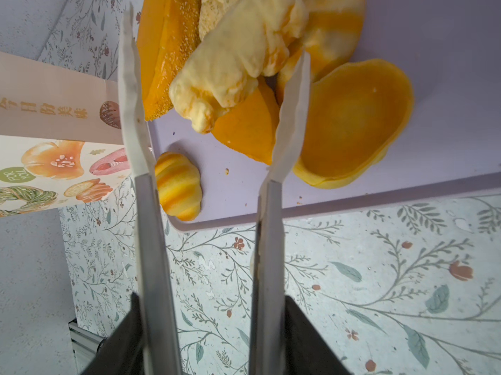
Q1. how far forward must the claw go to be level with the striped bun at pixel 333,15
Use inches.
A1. 5.5 in

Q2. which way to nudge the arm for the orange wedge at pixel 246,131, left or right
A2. right

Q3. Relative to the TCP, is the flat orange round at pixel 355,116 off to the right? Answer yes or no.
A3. yes

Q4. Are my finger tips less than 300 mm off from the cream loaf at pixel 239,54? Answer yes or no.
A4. yes

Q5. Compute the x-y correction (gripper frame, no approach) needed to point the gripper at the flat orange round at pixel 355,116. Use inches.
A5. right: 3.8 in and up: 1.9 in

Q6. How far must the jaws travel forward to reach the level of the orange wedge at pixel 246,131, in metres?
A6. 0.131 m

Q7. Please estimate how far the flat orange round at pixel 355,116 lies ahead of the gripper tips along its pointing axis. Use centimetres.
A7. 9.6 cm

